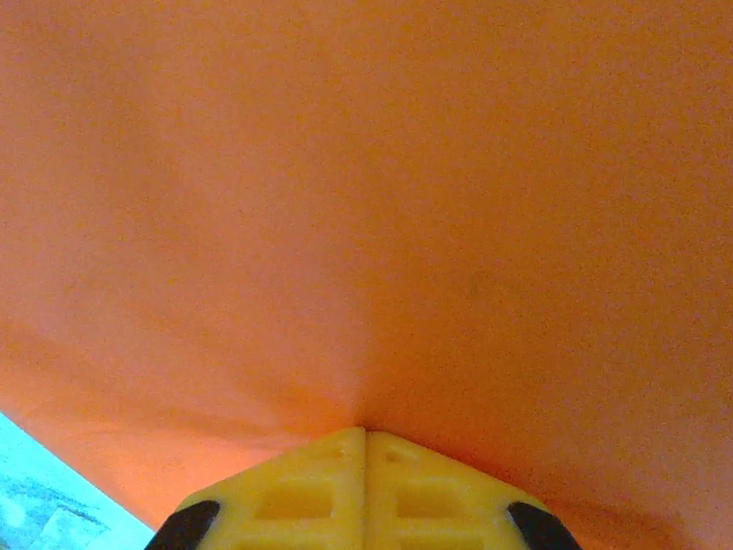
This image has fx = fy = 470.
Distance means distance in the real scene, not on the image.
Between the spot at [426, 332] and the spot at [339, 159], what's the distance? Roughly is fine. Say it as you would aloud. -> Three centimetres
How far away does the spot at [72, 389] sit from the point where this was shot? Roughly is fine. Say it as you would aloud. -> Twelve centimetres
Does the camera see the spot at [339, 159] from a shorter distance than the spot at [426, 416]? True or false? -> True
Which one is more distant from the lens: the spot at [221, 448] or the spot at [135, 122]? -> The spot at [221, 448]
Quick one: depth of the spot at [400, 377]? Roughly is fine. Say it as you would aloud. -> Eight centimetres
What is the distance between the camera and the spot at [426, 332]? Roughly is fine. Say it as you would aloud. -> Seven centimetres
